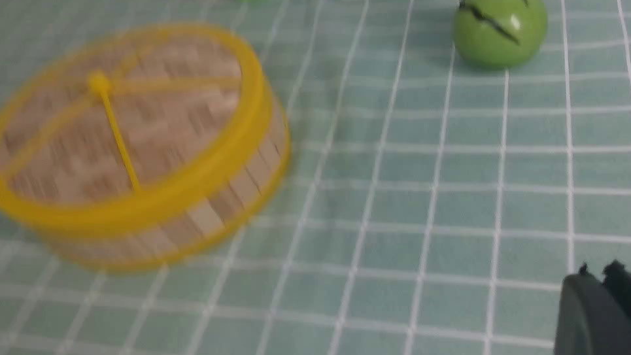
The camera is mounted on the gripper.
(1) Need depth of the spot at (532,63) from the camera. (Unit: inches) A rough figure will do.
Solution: About 20 inches
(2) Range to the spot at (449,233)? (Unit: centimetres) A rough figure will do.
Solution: About 42 centimetres
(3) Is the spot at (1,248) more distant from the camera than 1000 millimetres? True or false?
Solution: False
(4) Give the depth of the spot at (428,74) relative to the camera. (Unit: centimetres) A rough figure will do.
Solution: About 54 centimetres
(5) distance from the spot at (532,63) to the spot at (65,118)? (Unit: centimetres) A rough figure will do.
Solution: About 39 centimetres
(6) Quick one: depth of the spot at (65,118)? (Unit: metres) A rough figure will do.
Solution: About 0.47 metres
